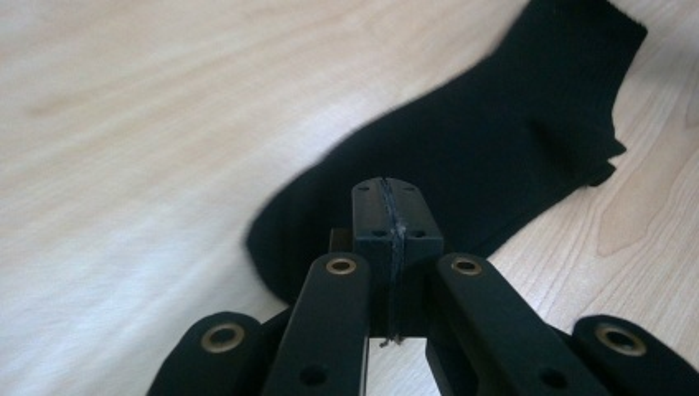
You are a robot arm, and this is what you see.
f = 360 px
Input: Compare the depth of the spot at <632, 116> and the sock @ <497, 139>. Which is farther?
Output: spot at <632, 116>
